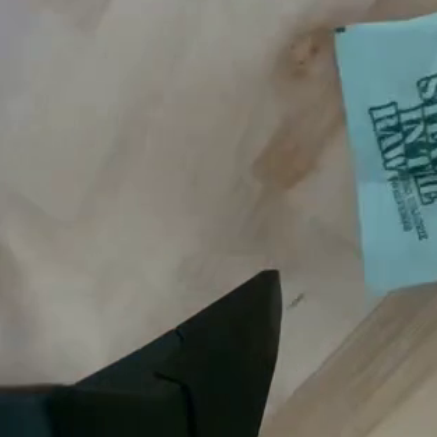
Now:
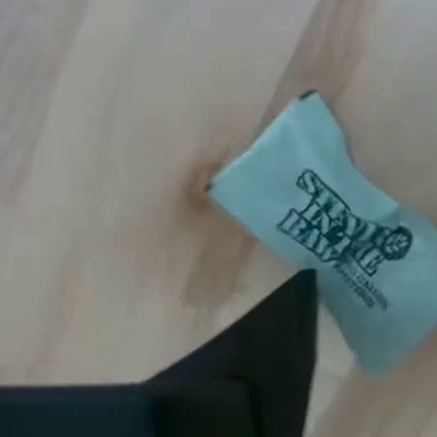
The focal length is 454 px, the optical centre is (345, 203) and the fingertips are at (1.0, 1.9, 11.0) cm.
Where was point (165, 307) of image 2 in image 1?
[233, 173]
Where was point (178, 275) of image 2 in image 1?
[256, 140]
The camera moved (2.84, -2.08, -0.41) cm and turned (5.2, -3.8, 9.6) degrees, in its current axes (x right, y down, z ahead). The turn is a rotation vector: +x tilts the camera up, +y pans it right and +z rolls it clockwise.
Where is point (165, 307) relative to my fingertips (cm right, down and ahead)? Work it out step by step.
In image 1: (233, 173)
Lens distortion: small
Corrected for the turn = (233, 173) rotated by (-5.2, 3.8, -9.6) degrees = (264, 231)
Parallax in x = 264 - 165 = 99 px
Pixels from centre = 264 - 345 = -81 px
Depth = (focal length × move right - pixels from centre × move ahead) / parallax = (454 × 2.84 - (-81) × (-0.41)) / 99 = (1289.36 - 33.21) / 99 = 1256.15 / 99 = 12.7 cm
Right of the camera = (x - centre x) × depth / focal length = (165 - 345) × 12.7 / 454 = -5.0 cm
Down from the camera = (y - centre y) × depth / focal length = (307 - 203) × 12.7 / 454 = 2.9 cm
From the fingertips = (right, down, depth) - fingertips = (-5.0, 2.9, 12.7) - (1.0, 1.9, 11.0) = (-6.0, 1.0, 1.7) cm
Is that point where the fingertips would close? no
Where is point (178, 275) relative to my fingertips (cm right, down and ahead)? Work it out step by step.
In image 1: (256, 140)
Lens distortion: small
Corrected for the turn = (256, 140) rotated by (-5.2, 3.8, -9.6) degrees = (282, 195)
Parallax in x = 282 - 178 = 104 px
Pixels from centre = 282 - 345 = -63 px
Depth = (focal length × move right - pixels from centre × move ahead) / parallax = (454 × 2.84 - (-63) × (-0.41)) / 104 = (1289.36 - 25.83) / 104 = 1263.53 / 104 = 12.1 cm
Right of the camera = (x - centre x) × depth / focal length = (178 - 345) × 12.1 / 454 = -4.5 cm
Down from the camera = (y - centre y) × depth / focal length = (275 - 203) × 12.1 / 454 = 1.9 cm
From the fingertips = (right, down, depth) - fingertips = (-4.5, 1.9, 12.1) - (1.0, 1.9, 11.0) = (-5.5, 0.0, 1.1) cm
Is that point where the fingertips would close? no
